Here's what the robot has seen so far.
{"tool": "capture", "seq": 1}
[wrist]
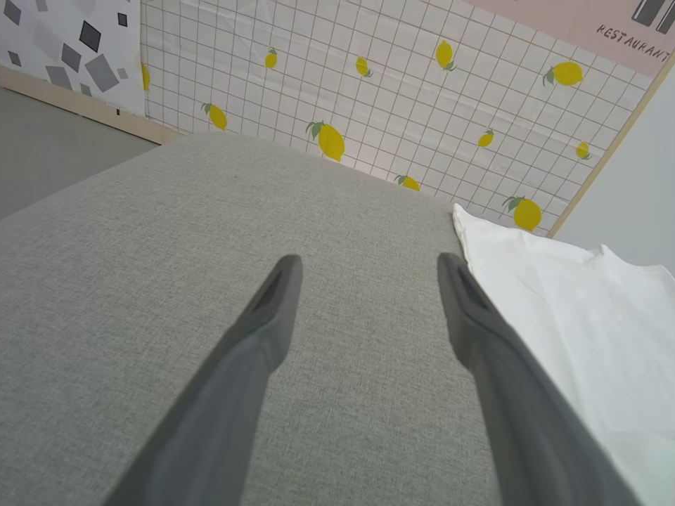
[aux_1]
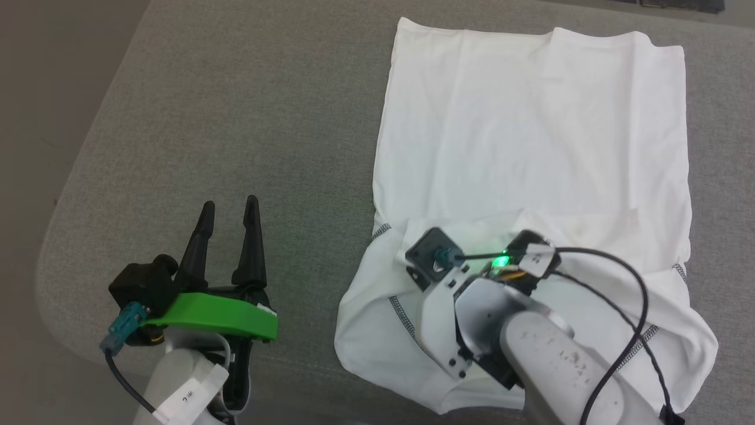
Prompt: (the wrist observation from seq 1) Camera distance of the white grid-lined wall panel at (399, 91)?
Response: Approx. 33.1 in

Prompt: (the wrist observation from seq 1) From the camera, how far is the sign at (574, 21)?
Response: Approx. 26.5 in

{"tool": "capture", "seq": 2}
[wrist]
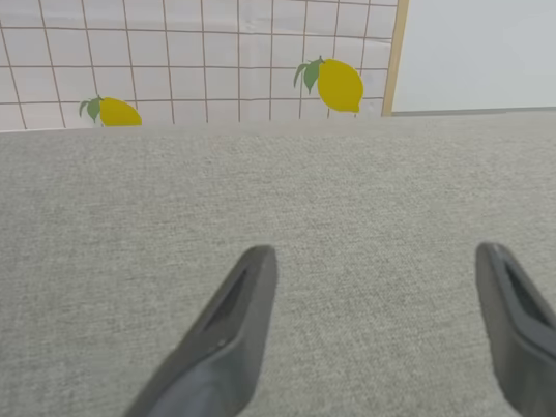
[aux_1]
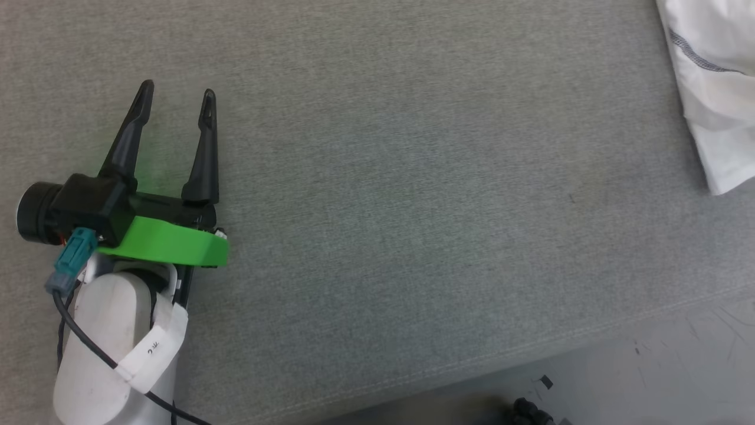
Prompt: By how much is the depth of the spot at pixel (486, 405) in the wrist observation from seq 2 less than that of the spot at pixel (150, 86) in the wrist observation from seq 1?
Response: 34.4 in

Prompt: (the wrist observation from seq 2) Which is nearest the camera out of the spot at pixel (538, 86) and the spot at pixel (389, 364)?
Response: The spot at pixel (389, 364)

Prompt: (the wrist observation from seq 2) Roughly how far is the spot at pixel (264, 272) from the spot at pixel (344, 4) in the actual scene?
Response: Approx. 29.1 in

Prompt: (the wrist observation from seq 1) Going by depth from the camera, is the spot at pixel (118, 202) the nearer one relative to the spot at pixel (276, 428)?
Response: No

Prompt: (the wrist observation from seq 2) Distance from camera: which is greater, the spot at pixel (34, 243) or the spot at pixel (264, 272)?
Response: The spot at pixel (34, 243)

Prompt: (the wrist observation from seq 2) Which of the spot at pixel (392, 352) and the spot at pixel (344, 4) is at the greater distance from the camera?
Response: The spot at pixel (344, 4)

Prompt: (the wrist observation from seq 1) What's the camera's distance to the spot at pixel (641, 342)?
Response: Approx. 11.7 in

